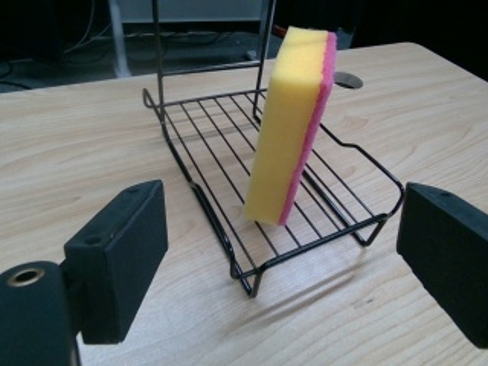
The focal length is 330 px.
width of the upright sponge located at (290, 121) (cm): 2.8
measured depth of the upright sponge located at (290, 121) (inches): 6.6
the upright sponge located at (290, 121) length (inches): 4.9
